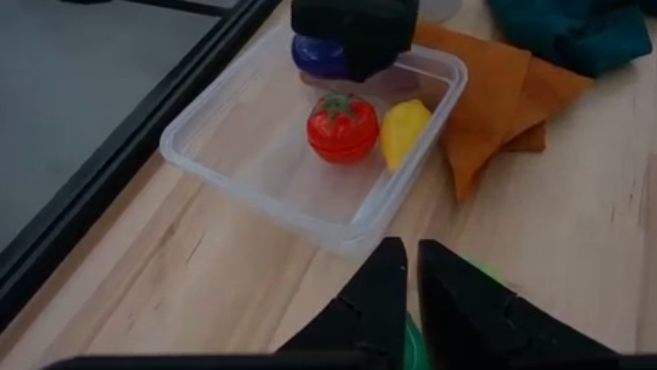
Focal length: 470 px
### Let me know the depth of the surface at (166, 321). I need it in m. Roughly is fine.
0.32 m.

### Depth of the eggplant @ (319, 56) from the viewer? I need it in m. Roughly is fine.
0.33 m.

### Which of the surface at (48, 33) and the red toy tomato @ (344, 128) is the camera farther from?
The surface at (48, 33).

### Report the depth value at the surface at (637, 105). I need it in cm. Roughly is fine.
36 cm.

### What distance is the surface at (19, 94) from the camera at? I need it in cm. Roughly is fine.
215 cm.

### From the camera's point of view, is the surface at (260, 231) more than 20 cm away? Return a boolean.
True

